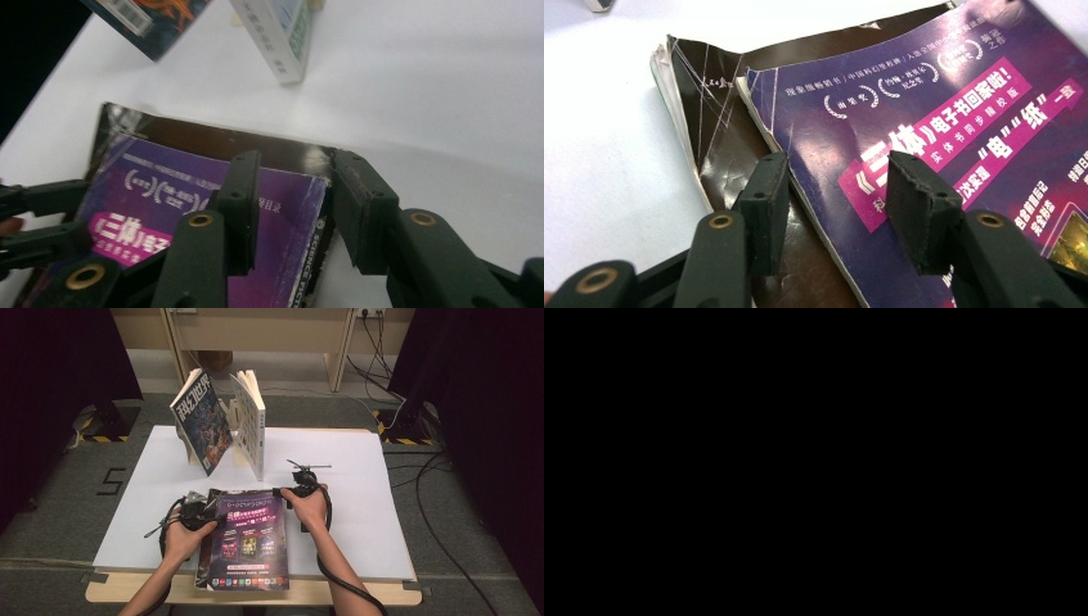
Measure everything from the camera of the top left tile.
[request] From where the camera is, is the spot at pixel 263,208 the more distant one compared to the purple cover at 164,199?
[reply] No.
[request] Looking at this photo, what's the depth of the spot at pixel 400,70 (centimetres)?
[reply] Approximately 14.7 cm.
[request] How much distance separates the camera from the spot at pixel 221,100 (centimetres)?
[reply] Roughly 20.2 cm.
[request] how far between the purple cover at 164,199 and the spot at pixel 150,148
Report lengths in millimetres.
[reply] 44 mm
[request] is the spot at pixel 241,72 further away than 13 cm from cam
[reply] Yes.
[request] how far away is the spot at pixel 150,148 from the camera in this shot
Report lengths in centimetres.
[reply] It's about 19.6 cm away.
